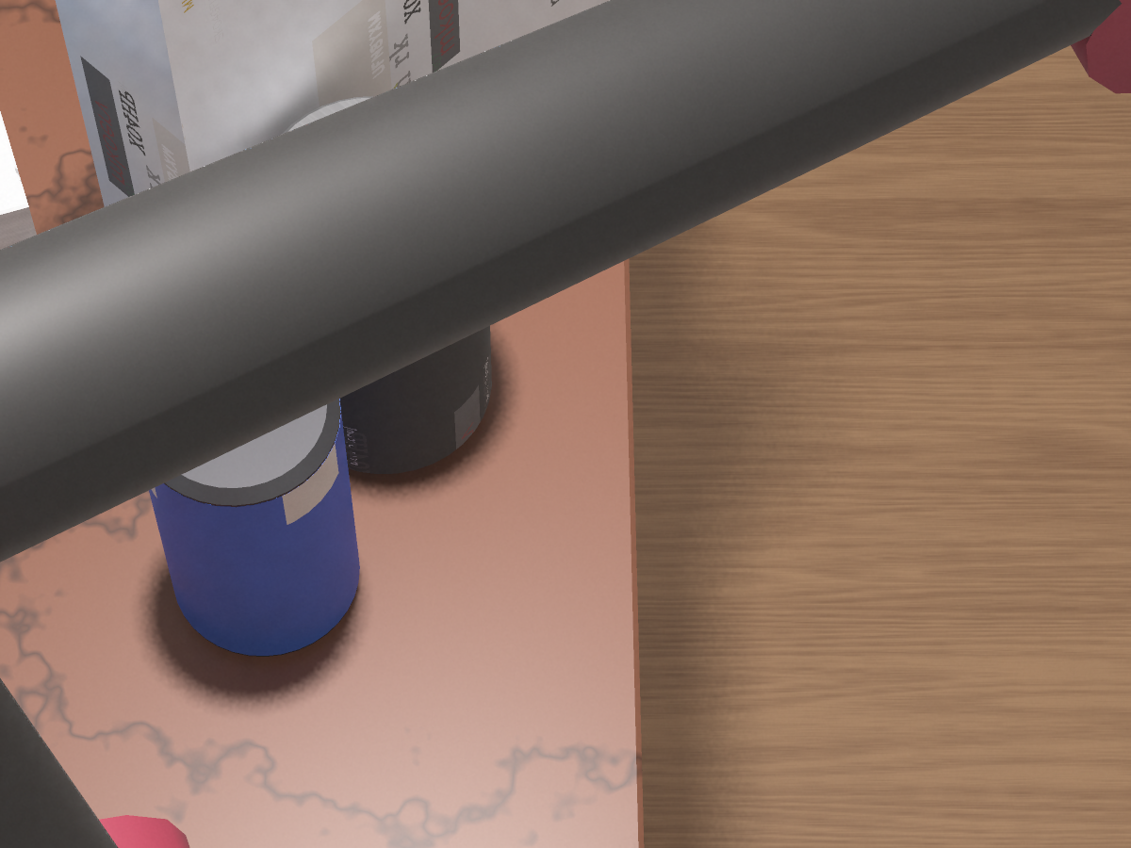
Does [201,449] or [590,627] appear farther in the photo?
[590,627]

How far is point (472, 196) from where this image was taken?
2.021 ft

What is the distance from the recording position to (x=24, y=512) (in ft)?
1.826

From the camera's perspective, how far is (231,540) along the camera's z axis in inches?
36.33

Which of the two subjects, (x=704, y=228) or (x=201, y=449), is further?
(x=704, y=228)

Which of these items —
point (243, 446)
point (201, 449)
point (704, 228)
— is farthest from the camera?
point (704, 228)

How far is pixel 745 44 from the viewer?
667mm

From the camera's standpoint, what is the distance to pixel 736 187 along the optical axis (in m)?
0.673

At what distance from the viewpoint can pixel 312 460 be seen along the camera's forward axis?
90.7 centimetres

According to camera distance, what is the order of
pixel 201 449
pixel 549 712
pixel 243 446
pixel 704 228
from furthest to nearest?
pixel 704 228 > pixel 549 712 > pixel 243 446 > pixel 201 449

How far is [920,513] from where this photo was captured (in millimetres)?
1851

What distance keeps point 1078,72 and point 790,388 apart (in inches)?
13.19

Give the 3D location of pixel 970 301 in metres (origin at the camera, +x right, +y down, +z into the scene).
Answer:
(0.272, -0.082, 1.930)

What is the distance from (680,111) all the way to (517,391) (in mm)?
414

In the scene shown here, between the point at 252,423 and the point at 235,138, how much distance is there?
362mm

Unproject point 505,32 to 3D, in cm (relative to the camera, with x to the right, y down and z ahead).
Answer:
(-2.2, -14.2, 104.4)

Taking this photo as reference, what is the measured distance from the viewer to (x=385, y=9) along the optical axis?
0.964 metres

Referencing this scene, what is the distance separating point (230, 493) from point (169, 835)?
11.9 cm

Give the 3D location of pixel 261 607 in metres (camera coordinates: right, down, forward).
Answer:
(-0.102, 0.062, 0.966)

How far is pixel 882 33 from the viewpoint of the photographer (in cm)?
69.1

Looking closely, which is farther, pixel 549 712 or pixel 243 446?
pixel 549 712

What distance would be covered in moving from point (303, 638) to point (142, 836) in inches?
7.08

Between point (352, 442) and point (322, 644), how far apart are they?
0.236ft
